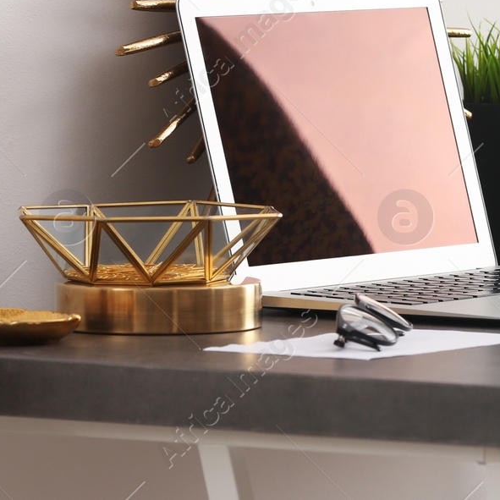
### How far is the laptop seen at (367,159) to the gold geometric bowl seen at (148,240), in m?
0.229 m

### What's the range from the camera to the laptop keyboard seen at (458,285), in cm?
165.8 cm

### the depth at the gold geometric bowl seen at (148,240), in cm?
153.5 cm

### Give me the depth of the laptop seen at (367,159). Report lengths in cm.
172.8 cm

